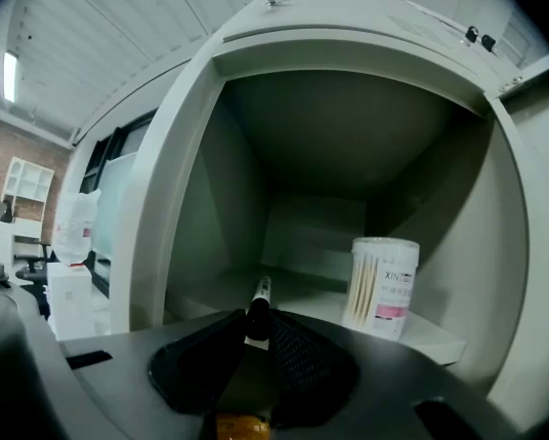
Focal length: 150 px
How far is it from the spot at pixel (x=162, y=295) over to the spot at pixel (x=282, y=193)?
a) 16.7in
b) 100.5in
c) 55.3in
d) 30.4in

a)

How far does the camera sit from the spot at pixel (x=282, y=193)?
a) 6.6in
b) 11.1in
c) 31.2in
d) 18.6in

d)

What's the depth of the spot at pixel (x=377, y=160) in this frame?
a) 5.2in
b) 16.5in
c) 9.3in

c)

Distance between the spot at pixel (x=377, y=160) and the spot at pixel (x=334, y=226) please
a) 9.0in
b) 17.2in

a)

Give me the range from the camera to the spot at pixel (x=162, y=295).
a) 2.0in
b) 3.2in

b)

